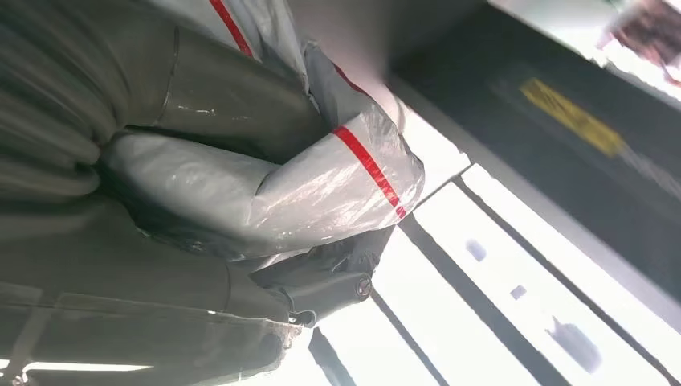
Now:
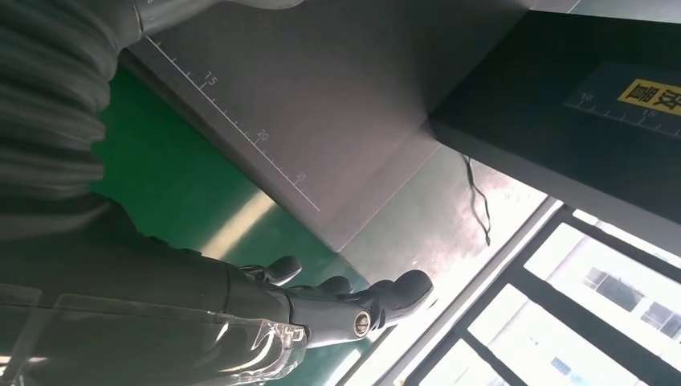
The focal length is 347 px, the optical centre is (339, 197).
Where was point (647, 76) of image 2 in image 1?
[543, 80]
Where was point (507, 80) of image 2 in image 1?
[454, 52]
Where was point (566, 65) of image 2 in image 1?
[497, 54]
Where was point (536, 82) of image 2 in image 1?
[473, 61]
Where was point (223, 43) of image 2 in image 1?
out of view
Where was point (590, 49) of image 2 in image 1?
[516, 47]
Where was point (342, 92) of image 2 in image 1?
[327, 24]
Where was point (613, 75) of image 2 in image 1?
[524, 72]
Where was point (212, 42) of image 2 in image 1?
out of view
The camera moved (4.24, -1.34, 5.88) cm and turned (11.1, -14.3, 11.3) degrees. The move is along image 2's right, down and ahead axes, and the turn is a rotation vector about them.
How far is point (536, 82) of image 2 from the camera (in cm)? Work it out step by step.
Same point in image 1: (473, 61)
Lens distortion: small
Corrected for the turn = (473, 61) rotated by (-11.1, 14.3, -11.3) degrees = (545, 89)
Shift in x = 545 − 536 = 9 px, too small to triangulate
Estimated depth ≈ 29.7 cm
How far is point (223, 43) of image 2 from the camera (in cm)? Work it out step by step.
Same point in image 1: out of view, so can't triangulate
Estimated depth ≈ 20.7 cm
